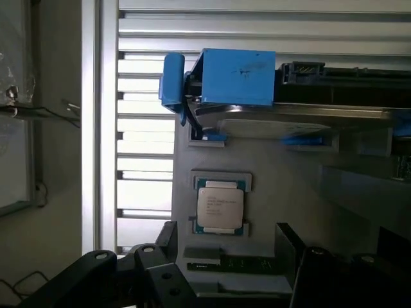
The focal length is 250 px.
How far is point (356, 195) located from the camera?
0.180 m

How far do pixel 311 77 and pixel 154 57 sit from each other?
7.65 inches

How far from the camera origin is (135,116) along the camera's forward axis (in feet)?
0.835

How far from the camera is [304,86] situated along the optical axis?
94mm

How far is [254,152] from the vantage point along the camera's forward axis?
0.799ft

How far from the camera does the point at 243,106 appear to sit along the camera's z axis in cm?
9.4

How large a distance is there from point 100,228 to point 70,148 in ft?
3.095

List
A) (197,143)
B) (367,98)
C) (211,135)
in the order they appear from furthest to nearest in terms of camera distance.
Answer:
(211,135)
(197,143)
(367,98)

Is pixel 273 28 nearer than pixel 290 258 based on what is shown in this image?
No

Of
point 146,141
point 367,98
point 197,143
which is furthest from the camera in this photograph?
point 146,141

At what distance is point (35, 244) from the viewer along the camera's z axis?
3.656 ft

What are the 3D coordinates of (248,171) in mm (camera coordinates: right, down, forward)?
(42, 14, 245)

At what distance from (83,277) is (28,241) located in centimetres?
132.1

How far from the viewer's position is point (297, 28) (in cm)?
24.4

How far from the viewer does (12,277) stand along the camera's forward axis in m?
1.132

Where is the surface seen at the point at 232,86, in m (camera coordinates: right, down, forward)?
(0.010, -0.025, 0.090)

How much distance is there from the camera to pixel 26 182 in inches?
39.68

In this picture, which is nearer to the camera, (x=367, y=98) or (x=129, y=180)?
(x=367, y=98)

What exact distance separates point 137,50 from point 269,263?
0.804 ft

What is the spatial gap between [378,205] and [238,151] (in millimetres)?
123

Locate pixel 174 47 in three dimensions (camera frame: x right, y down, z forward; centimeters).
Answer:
(-3.0, -10.8, 25.0)

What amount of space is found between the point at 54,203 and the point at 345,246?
3.848 feet

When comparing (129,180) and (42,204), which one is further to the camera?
(42,204)
